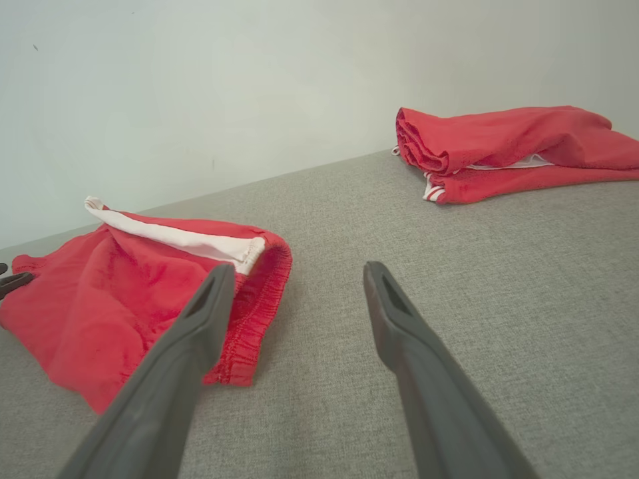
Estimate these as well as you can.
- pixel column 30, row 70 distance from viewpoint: 0.528 meters
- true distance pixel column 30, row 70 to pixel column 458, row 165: 0.677 meters
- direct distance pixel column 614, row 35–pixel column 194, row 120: 0.744 meters
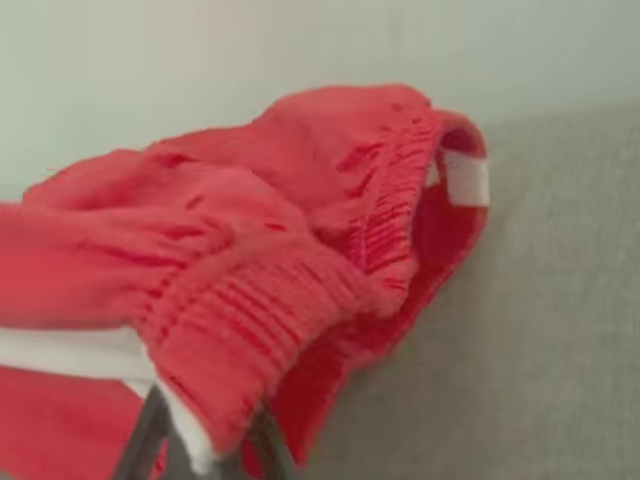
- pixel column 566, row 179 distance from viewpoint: 0.291 meters
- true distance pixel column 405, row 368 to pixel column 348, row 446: 0.035 meters
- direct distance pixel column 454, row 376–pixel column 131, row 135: 0.454 meters
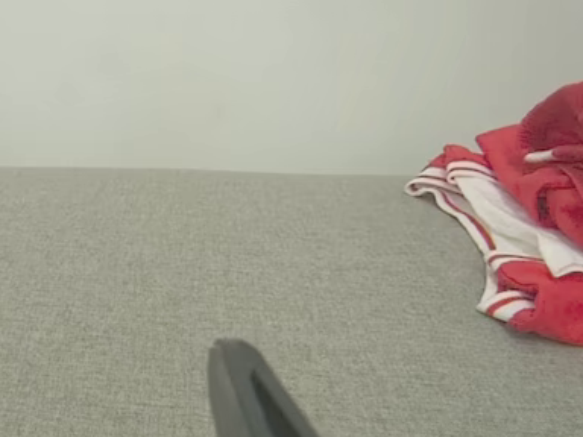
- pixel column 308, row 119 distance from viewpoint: 0.673 meters
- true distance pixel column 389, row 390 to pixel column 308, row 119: 0.411 meters
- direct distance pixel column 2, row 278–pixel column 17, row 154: 0.351 meters
